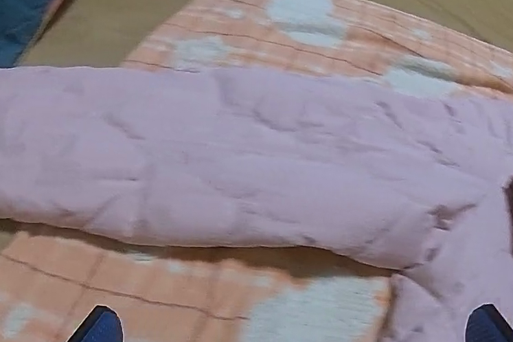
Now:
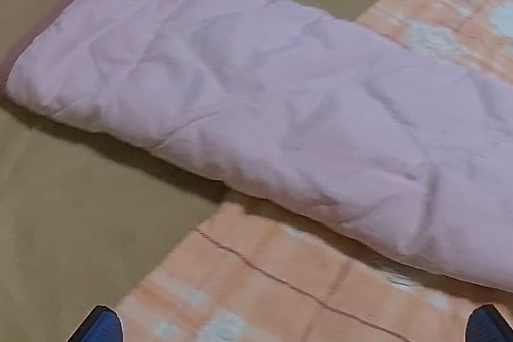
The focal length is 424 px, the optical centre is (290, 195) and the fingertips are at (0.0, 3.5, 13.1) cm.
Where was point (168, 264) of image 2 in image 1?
out of view
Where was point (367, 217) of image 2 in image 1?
[98, 217]
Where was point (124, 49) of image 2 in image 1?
out of view
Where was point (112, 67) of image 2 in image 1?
out of view
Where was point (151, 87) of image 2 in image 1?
out of view
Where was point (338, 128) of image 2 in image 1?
[76, 159]
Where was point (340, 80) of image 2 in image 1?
[86, 120]
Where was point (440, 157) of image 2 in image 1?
[161, 155]
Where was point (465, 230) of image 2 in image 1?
[170, 207]
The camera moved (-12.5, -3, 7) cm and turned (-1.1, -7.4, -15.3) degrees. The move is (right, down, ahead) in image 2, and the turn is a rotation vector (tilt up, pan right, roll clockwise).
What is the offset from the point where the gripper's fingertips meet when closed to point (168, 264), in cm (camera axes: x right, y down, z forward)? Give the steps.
Match in image 1: out of view, so can't triangulate
Estimated depth: about 18.0 cm
Right of the camera: about -5.4 cm
Down from the camera: about 3.1 cm
From the fingertips = (right, down, depth) - fingertips = (-5.4, 3.1, 18.0) - (0.0, 3.5, 13.1) = (-5.4, -0.4, 4.9) cm
Would the fingertips close on that exact spot? no
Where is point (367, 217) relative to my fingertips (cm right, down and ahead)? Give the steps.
Match in image 1: (98, 217)
Lens distortion: too large to triangulate
Estimated depth: about 19.7 cm
Right of the camera = (x - centre x) * depth / focal length = (367 - 290) * 19.7 / 424 = 3.6 cm
Down from the camera = (y - centre y) * depth / focal length = (217 - 195) * 19.7 / 424 = 1.0 cm
From the fingertips = (right, down, depth) - fingertips = (3.6, 1.0, 19.7) - (0.0, 3.5, 13.1) = (3.6, -2.5, 6.6) cm
Would the fingertips close on that exact spot? no
